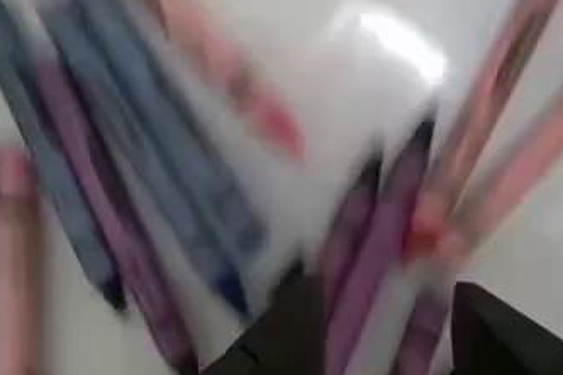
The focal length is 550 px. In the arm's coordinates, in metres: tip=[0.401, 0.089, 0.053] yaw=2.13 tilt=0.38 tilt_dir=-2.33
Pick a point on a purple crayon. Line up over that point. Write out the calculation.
Purple crayon: at (380, 246)
Where the gripper would land: (389, 290)
Offset right in the image ≈ -0.003 m
Offset up in the image ≈ 0.011 m
Image right, in the arm's axes = (cos(yaw), sin(yaw)) = (cos(2.13), sin(2.13)) = (-0.531, 0.848)
Image up, in the arm's axes = (-sin(yaw), cos(yaw)) = (-0.848, -0.531)
Move = offset right * image right + offset up * image up = -0.003 * (-0.531, 0.848) + 0.011 * (-0.848, -0.531) = (-0.008, -0.008) m
Target = tip + move = (0.401, 0.089) + (-0.008, -0.008) = (0.393, 0.081) m
Distance to move = sqrt((-0.008)^2 + (-0.008)^2) = 0.011 m
Lined up to begin with (within 0.02 m)? 0.011 < 0.02, so yes
